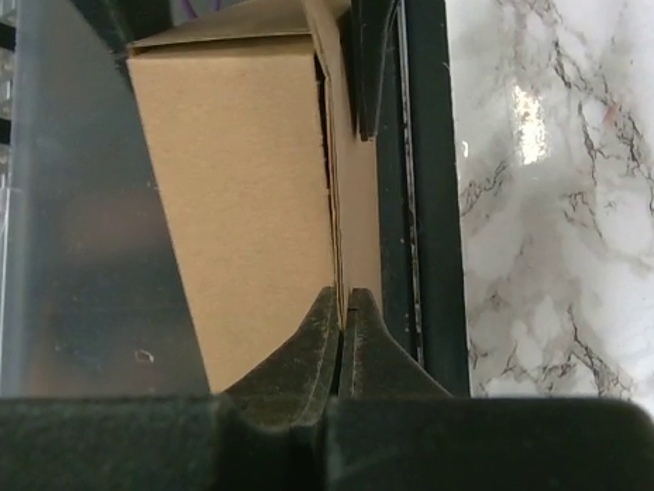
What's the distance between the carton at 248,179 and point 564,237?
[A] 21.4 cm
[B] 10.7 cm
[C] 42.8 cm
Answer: [A] 21.4 cm
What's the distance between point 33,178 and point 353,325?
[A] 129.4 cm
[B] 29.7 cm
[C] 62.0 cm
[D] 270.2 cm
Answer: [C] 62.0 cm
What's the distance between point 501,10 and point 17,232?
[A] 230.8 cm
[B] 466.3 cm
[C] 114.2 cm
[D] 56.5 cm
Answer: [D] 56.5 cm
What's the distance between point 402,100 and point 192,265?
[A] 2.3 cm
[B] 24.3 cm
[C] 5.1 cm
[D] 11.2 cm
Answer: [B] 24.3 cm
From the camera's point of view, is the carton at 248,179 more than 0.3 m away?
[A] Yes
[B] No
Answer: [B] No
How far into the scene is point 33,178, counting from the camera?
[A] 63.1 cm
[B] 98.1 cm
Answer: [A] 63.1 cm
